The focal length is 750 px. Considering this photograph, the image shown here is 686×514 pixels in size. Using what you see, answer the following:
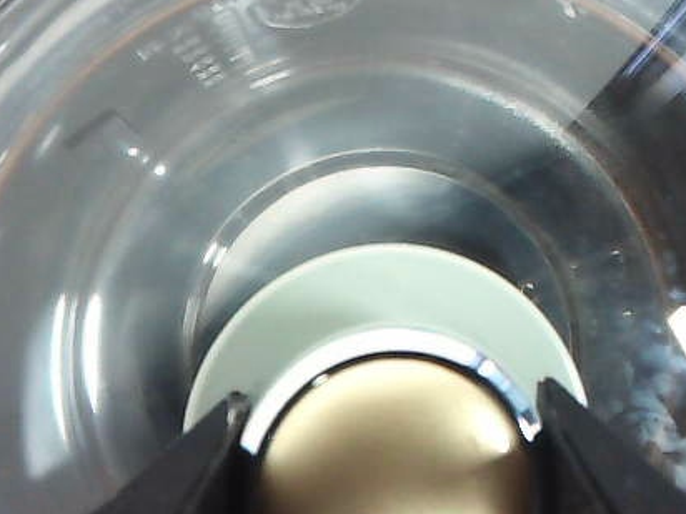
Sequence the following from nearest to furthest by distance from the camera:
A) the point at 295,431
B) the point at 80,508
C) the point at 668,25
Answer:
the point at 295,431 < the point at 668,25 < the point at 80,508

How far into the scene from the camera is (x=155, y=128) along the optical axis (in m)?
0.200

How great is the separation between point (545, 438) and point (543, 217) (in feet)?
0.561

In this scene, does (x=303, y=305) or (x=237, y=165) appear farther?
(x=237, y=165)

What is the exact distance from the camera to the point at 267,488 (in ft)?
0.323

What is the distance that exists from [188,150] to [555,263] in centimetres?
13.1

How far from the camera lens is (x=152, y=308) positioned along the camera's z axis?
9.36 inches

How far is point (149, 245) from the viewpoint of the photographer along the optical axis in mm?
227

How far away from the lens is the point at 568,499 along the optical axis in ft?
0.300

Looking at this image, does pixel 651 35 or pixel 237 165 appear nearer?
pixel 651 35

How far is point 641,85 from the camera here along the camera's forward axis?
18.4 centimetres

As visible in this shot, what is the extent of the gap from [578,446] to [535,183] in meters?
0.176

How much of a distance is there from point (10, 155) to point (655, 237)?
0.573 ft

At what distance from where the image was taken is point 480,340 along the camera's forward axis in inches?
4.57

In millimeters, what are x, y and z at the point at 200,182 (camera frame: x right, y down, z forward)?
(-43, -23, 231)

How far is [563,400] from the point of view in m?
0.100

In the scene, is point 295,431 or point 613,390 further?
point 613,390

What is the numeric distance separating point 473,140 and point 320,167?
0.173 ft

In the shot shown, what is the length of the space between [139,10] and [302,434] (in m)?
0.113

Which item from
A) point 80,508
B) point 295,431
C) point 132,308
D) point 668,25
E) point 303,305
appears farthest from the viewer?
point 132,308

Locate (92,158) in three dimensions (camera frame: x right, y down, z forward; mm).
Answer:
(-61, -24, 191)

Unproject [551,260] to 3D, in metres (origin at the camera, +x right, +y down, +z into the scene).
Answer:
(0.074, 0.001, 0.263)

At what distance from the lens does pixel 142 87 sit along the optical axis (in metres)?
0.186
